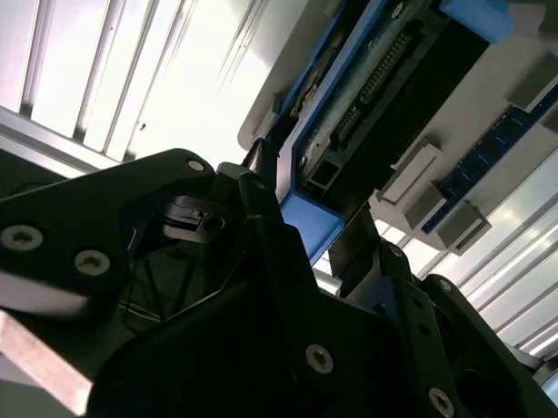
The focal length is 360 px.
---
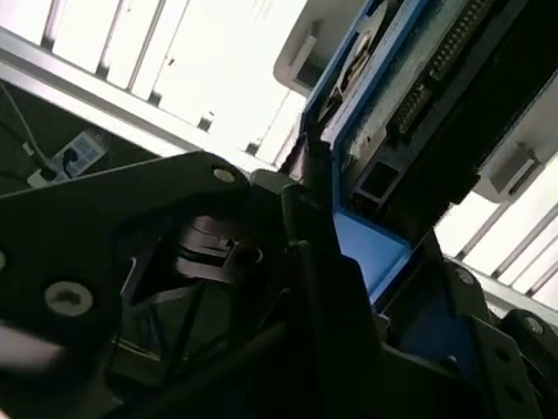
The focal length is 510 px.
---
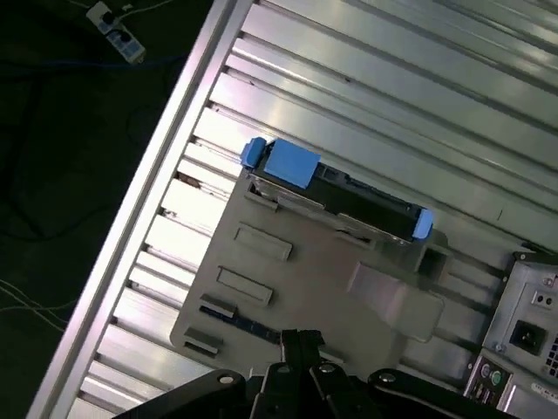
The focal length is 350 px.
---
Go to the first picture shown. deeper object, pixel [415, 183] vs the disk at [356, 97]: pixel [415, 183]
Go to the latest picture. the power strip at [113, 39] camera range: 1149 mm
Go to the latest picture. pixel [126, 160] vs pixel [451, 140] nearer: pixel [451, 140]
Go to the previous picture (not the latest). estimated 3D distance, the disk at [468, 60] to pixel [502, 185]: 293 mm
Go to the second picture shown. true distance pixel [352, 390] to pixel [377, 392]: 4 mm
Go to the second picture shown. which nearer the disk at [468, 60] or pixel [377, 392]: pixel [377, 392]
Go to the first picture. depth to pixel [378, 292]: 102 mm
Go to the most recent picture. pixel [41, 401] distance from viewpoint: 339 mm
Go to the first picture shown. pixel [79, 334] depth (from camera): 62 mm
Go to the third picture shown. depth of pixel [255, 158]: 188 mm
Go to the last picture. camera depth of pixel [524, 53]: 355 mm
